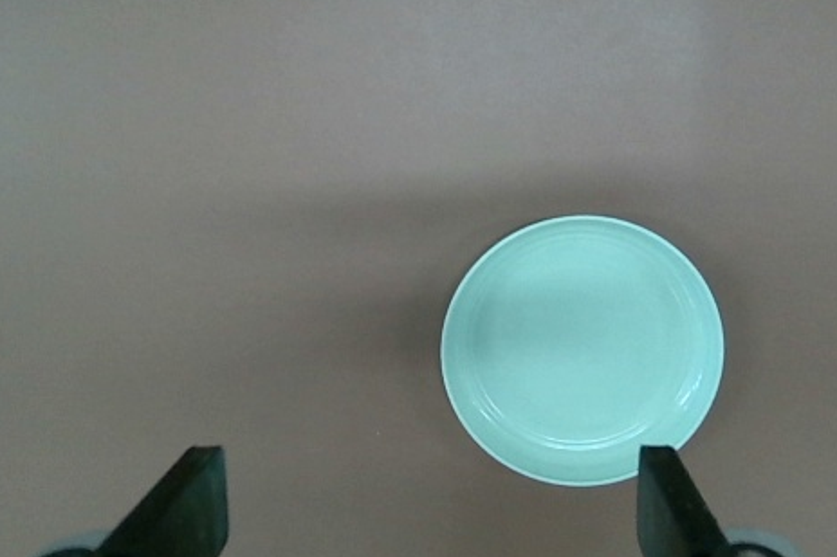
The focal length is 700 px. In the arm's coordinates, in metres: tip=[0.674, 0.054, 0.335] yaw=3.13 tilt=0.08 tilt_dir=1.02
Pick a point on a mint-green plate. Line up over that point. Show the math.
Mint-green plate: pixel (583, 346)
Going straight down, the gripper lands at: (483, 209)
Error right in the picture ≈ 0.071 m
Error up in the picture ≈ -0.101 m
Picture right, in the arm's axes = (cos(yaw), sin(yaw)) = (cos(3.13), sin(3.13)) = (-1.000, 0.012)
Picture up, in the arm's axes = (-sin(yaw), cos(yaw)) = (-0.012, -1.000)
Move = error right × picture right + error up × picture up = 0.071 × (-1.000, 0.012) + (-0.101) × (-0.012, -1.000) = (-0.070, 0.102) m
Target = tip + move = (0.674, 0.054) + (-0.070, 0.102) = (0.604, 0.156) m
Distance to move = √((-0.070)² + 0.102²) = 0.124 m
Lined up to begin with (within 0.02 m)? 0.124 ≥ 0.02, so no
